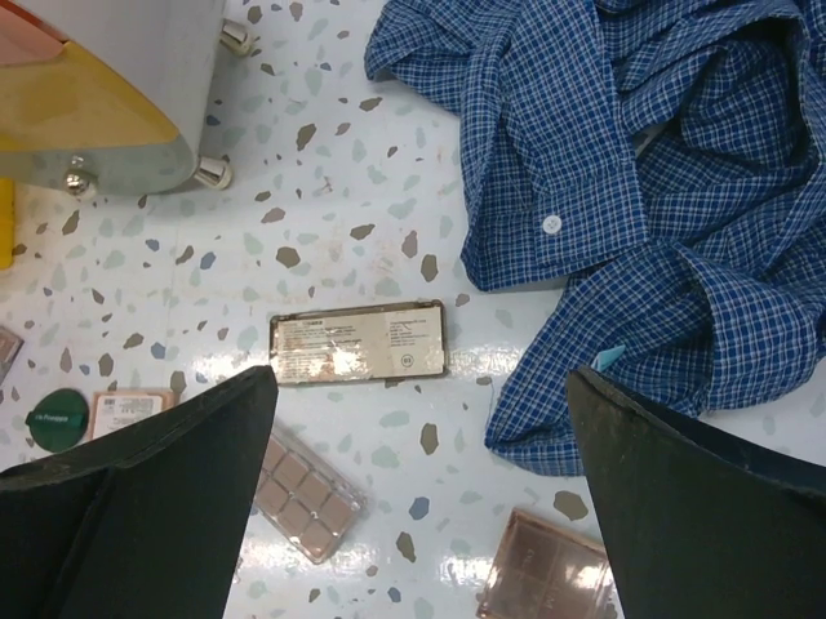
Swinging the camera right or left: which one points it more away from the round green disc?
right
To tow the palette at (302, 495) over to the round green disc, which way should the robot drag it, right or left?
left
